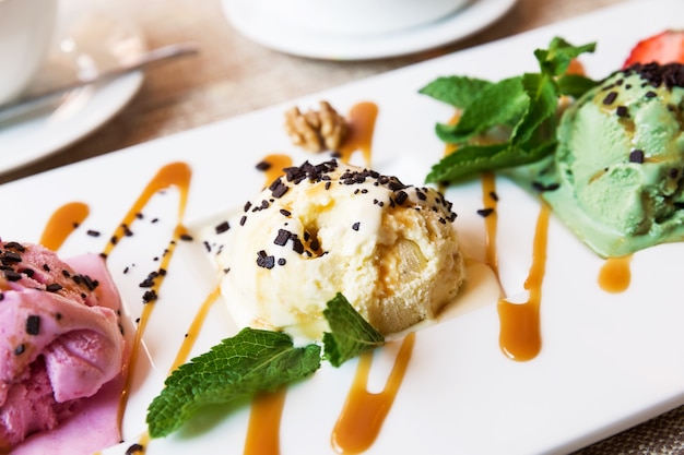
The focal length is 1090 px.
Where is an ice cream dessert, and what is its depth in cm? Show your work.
Pixel: (341, 252)
Edge pixels: (216, 259), (457, 243)
Size in the image = sqrt((457 - 216)^2 + (259 - 243)^2) = 242 px
Real size ≈ 6.1 cm
Depth = focal length * real size / size in the image = 1090 * 6.1 / 242 = 27.5 cm
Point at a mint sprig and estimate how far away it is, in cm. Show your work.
Pixel: (256, 366)
Edge pixels: (149, 409), (369, 324)
Size in the image = sqrt((369 - 149)^2 + (409 - 324)^2) = 236 px
Real size ≈ 5.7 cm
Depth = focal length * real size / size in the image = 1090 * 5.7 / 236 = 26.3 cm
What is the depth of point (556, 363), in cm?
26.3
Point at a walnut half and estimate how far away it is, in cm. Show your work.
Pixel: (316, 128)
Edge pixels: (285, 123), (348, 132)
Size in the image = sqrt((348 - 285)^2 + (132 - 123)^2) = 64 px
Real size ≈ 1.9 cm
Depth = focal length * real size / size in the image = 1090 * 1.9 / 64 = 32.4 cm
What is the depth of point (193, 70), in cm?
40.8
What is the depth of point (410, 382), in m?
0.26
